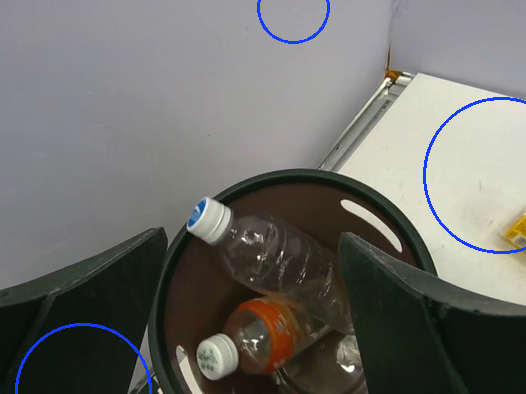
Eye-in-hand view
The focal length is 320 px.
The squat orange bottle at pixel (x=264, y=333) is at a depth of 26.7 centimeters.
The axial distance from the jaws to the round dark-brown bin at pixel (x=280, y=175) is 9.9 centimeters.
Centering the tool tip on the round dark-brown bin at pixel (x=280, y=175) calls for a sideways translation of 1.8 centimeters right.
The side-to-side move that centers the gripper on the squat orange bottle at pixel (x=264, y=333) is 0.7 centimeters right.
